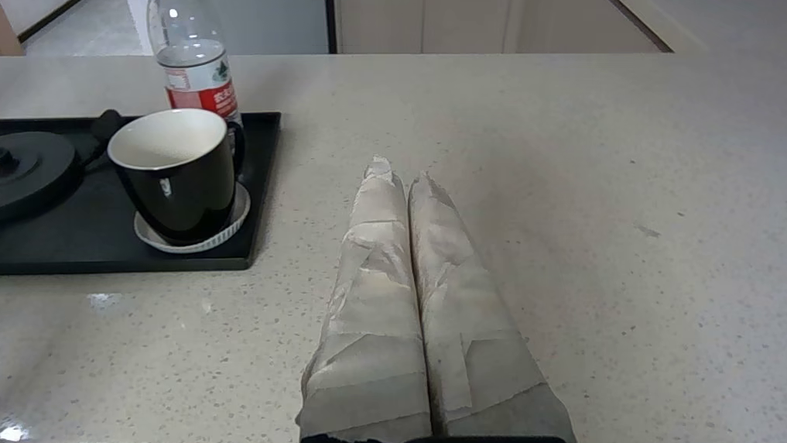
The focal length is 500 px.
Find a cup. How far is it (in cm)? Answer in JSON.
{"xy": [193, 181], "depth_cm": 38.6}
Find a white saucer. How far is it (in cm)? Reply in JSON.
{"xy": [145, 231], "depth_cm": 43.2}
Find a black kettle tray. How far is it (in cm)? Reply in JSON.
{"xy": [76, 239], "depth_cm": 43.9}
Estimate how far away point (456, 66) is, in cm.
68.1
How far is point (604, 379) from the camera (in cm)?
34.4
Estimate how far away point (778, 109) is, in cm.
59.9
